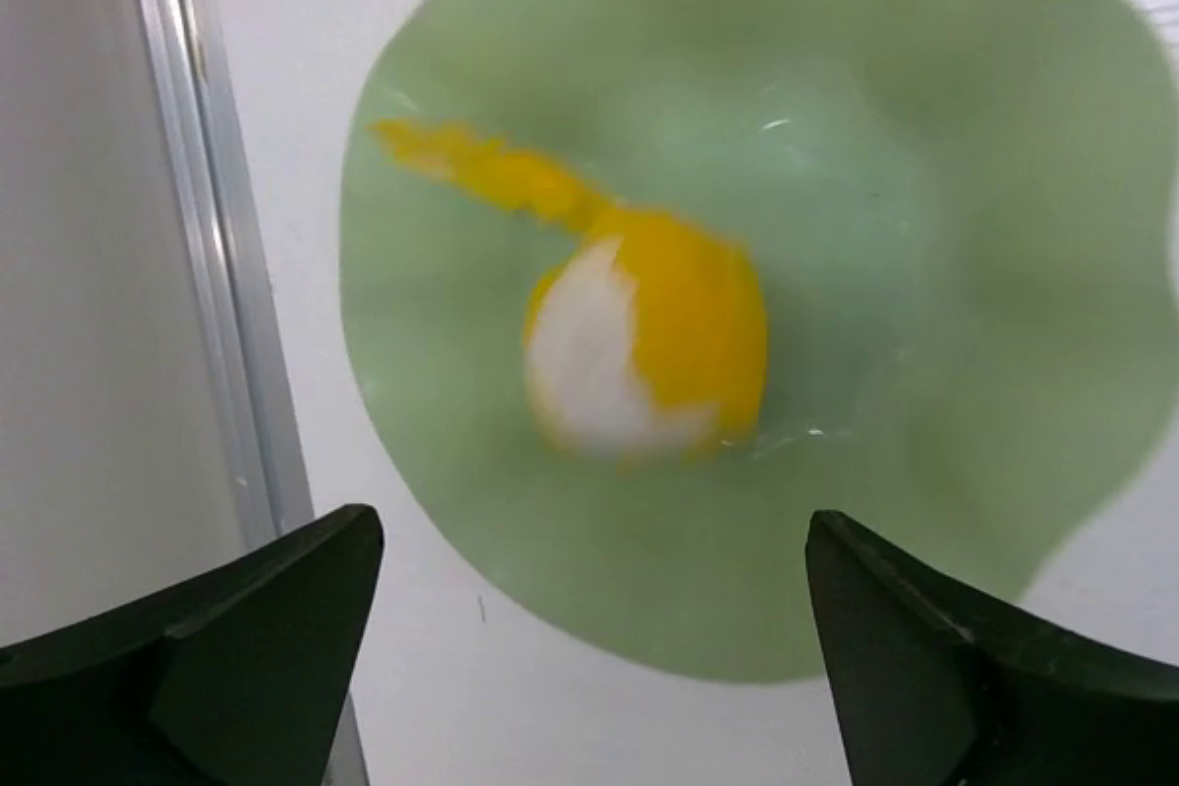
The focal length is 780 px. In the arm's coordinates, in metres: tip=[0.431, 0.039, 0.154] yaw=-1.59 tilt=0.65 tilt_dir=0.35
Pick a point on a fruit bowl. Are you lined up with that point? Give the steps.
Fruit bowl: pixel (948, 253)
Going straight down, the gripper lands at: (656, 443)
Error right in the picture ≈ 0.073 m
Error up in the picture ≈ 0.045 m
Picture right, in the arm's axes = (cos(yaw), sin(yaw)) = (cos(-1.59), sin(-1.59)) = (-0.019, -1.000)
Picture up, in the arm's axes = (-sin(yaw), cos(yaw)) = (1.000, -0.019)
Move = error right × picture right + error up × picture up = 0.073 × (-0.019, -1.000) + 0.045 × (1.000, -0.019) = (0.044, -0.074) m
Goal = tip + move = (0.431, 0.039) + (0.044, -0.074) = (0.475, -0.035) m
Length of the move = √(0.044² + (-0.074)²) = 0.086 m
Lined up (within 0.02 m)? 0.086 ≥ 0.02, so no
